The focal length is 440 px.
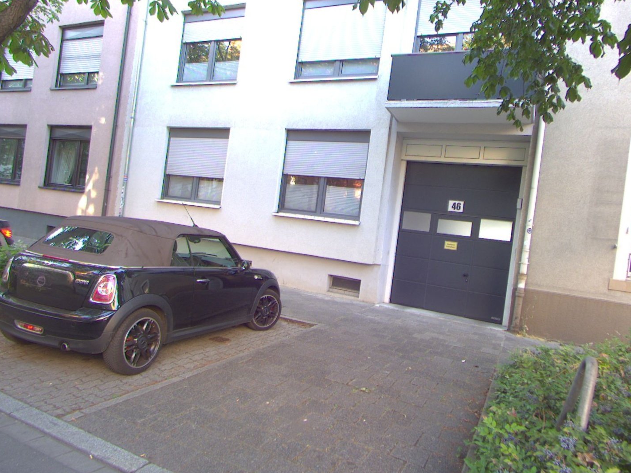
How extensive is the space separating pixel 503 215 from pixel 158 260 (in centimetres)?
671

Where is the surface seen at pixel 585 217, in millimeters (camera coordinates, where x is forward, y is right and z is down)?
(7382, 4679, -311)

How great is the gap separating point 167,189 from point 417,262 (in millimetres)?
6938

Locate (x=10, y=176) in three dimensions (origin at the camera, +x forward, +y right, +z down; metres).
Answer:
(15.55, -10.44, -1.99)

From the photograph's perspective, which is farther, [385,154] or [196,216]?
[196,216]

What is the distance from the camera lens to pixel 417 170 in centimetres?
942

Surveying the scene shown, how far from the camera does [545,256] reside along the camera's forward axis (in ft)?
25.1

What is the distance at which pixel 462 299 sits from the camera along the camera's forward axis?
883 centimetres

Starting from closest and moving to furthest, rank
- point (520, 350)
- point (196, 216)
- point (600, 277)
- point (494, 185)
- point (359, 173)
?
1. point (520, 350)
2. point (600, 277)
3. point (494, 185)
4. point (359, 173)
5. point (196, 216)

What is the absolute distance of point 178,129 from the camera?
11.8 metres

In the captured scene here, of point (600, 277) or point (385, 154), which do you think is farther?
point (385, 154)

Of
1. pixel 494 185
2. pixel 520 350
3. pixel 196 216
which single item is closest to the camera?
pixel 520 350

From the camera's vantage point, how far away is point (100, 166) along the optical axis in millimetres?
13000

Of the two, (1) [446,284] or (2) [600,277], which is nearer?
(2) [600,277]

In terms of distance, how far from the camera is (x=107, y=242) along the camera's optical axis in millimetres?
4363

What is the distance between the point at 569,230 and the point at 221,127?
26.4 feet

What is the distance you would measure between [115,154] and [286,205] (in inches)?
225

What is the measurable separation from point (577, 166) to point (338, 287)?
5.14 m

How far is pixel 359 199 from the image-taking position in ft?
31.1

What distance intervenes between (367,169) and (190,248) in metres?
5.03

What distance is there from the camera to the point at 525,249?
7.69 meters

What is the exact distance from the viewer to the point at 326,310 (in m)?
8.10

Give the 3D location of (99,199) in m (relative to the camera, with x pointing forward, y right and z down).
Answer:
(12.93, -6.20, -1.03)
